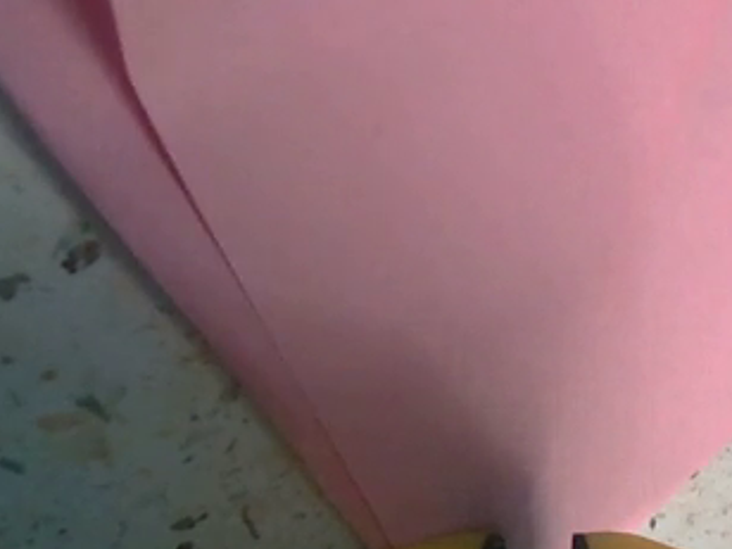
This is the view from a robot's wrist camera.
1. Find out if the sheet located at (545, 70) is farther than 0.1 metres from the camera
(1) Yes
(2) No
2
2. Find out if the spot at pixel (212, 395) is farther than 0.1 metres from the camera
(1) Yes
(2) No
2
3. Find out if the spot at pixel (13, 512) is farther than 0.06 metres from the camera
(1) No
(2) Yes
2
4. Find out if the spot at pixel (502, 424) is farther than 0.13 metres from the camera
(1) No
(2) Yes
1
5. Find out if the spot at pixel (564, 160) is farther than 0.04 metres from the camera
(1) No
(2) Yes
2
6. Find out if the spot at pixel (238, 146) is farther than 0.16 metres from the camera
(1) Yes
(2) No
2
